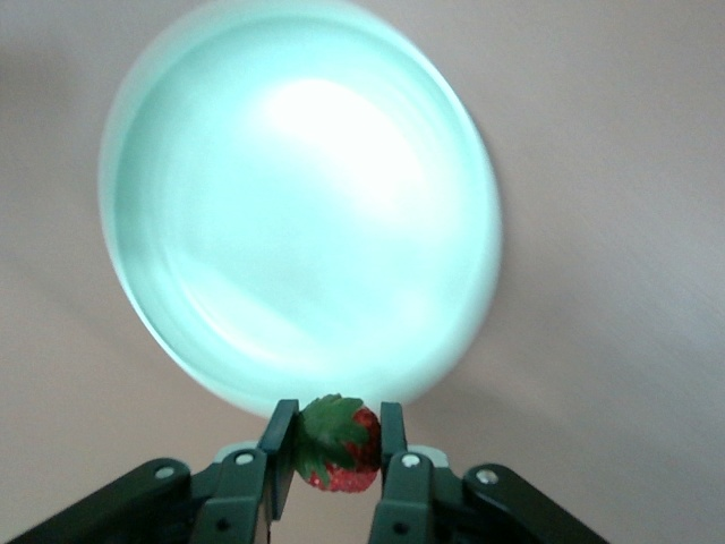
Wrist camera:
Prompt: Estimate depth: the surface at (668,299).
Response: 20.2 centimetres.

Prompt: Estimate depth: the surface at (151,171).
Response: 23.0 centimetres.

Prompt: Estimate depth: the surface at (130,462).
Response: 30.0 centimetres.

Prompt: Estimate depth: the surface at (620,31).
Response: 18.3 centimetres.

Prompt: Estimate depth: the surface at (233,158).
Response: 22.6 centimetres.

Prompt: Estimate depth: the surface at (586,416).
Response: 22.2 centimetres.

